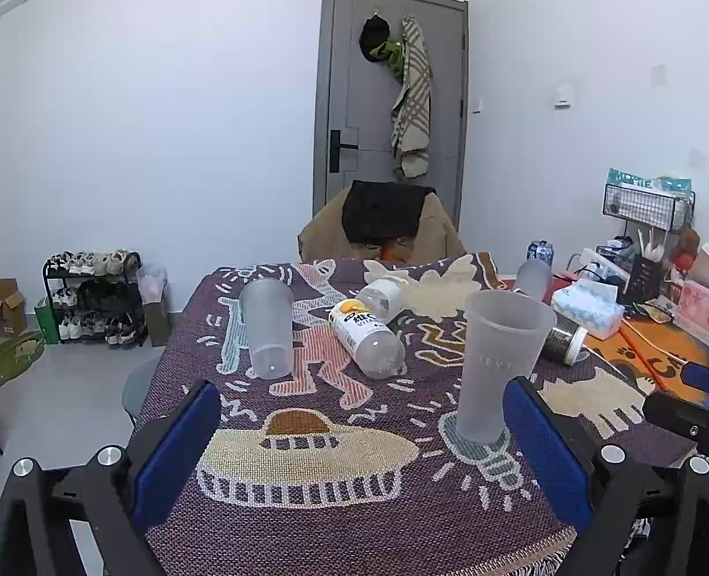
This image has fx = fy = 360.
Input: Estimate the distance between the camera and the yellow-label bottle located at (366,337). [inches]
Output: 17.6 inches.
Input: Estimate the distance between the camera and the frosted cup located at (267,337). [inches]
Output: 17.7 inches.
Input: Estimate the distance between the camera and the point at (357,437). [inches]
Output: 14.0 inches.
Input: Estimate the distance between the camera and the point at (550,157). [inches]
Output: 50.6 inches.
